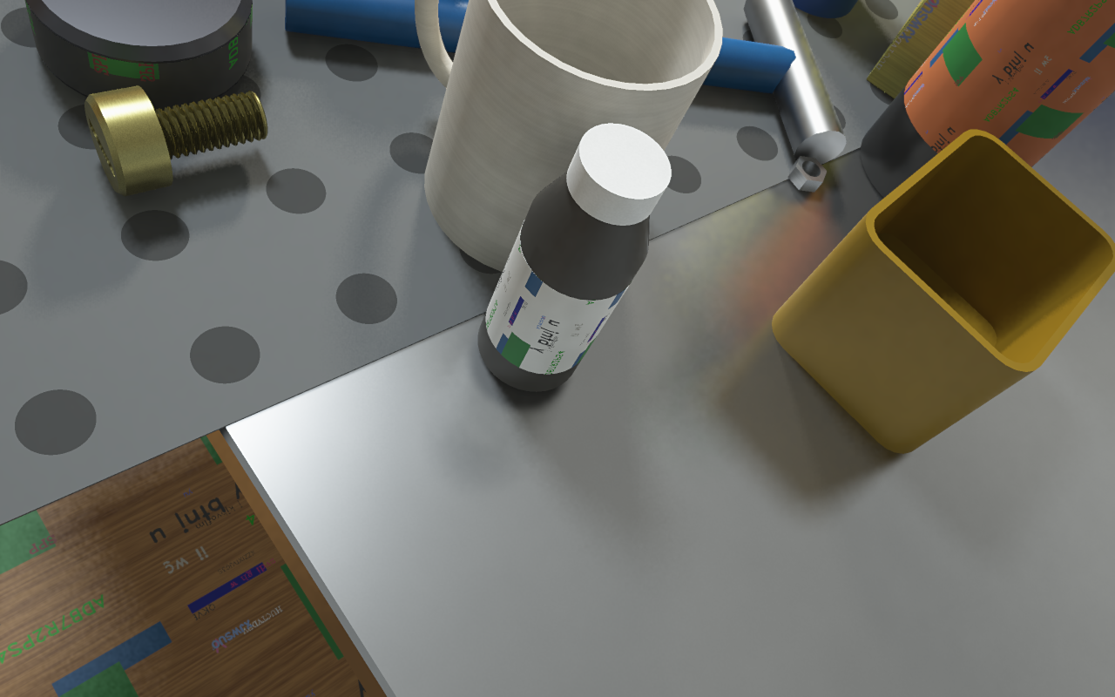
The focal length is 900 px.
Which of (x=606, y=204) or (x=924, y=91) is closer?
(x=606, y=204)

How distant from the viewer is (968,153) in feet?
1.360

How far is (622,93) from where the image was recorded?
0.297 metres

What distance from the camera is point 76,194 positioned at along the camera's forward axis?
34.2cm

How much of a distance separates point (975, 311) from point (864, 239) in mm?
140

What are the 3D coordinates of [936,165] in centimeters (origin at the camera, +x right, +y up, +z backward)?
(16.3, 7.8, -38.5)

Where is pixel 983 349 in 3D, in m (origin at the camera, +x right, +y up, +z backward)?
(0.160, 0.000, -0.337)

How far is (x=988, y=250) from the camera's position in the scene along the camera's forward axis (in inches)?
17.09

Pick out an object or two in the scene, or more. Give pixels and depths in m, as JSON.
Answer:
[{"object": "bin", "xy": [975, 263], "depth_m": 0.442}, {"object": "nut", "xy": [807, 173], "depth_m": 0.473}]

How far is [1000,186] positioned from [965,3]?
124mm

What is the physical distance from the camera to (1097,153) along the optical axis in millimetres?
567

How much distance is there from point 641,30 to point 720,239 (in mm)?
110

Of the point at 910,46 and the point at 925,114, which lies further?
the point at 910,46

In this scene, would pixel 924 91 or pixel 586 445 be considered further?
pixel 924 91

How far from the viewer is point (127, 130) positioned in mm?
321

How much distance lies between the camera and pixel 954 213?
0.437 m

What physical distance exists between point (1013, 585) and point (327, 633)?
2.204 ft

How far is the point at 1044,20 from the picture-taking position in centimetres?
38.5
